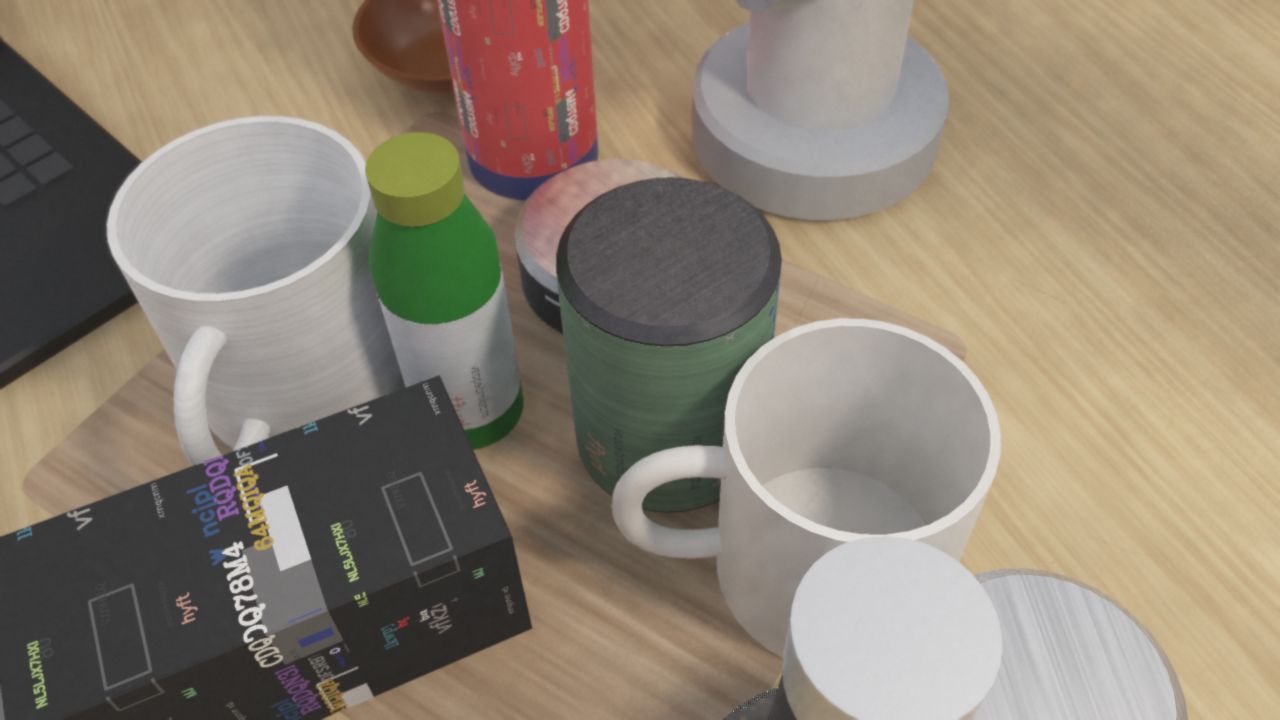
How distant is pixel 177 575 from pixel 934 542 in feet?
0.748

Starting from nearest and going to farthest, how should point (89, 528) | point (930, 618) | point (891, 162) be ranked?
1. point (930, 618)
2. point (89, 528)
3. point (891, 162)

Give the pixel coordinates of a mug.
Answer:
[246,237]

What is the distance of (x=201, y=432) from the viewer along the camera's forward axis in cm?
39.0

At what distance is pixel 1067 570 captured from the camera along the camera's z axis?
1.400 feet

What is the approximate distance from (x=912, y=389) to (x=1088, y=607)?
122 millimetres

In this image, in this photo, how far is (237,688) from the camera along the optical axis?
1.177 feet

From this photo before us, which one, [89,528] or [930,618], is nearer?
[930,618]

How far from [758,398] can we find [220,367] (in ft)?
0.627

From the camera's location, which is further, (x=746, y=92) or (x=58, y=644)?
(x=746, y=92)

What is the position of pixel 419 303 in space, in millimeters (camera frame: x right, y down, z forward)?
(-74, -19, 393)

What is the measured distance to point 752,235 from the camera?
0.381 m

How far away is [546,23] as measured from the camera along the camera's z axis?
0.476 metres

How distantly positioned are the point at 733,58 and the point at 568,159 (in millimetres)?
95

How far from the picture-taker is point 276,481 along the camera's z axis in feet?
1.233

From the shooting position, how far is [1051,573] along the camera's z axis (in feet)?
0.969

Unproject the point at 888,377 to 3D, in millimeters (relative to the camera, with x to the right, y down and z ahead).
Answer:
(85, 6, 399)

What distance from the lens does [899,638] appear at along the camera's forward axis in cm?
16.7
